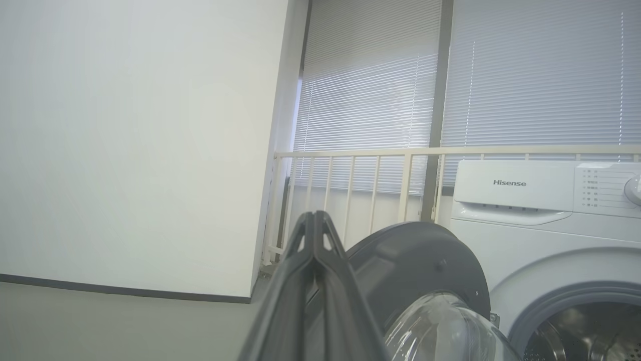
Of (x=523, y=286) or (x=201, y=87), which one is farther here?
(x=201, y=87)

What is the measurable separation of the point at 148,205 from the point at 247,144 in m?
0.60

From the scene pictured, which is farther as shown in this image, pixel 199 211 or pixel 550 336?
pixel 199 211

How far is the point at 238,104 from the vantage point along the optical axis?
1355mm

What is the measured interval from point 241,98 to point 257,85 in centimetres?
11.8

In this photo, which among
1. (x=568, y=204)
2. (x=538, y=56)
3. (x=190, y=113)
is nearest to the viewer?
(x=568, y=204)

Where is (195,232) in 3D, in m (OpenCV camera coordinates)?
(-0.678, 0.310, 1.324)

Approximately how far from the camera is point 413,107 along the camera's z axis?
1256 millimetres

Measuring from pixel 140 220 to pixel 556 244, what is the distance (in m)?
1.59

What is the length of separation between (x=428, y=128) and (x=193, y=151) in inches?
48.31

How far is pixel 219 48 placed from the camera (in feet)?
4.30

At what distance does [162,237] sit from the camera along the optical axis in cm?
128.2

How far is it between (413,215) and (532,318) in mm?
740

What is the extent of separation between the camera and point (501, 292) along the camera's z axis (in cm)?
43.7

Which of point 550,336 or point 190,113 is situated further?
point 190,113

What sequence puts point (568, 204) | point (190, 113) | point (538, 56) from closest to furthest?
1. point (568, 204)
2. point (538, 56)
3. point (190, 113)

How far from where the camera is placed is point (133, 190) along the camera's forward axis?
1.25 metres

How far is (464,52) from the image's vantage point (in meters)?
1.13

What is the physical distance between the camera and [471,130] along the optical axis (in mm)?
1074

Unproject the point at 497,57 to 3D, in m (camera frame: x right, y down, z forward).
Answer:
(0.788, -0.528, 1.050)

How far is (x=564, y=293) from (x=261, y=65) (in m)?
1.48

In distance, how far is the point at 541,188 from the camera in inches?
16.27

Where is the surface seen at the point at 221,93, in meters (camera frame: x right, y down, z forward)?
(-0.540, -0.453, 1.329)
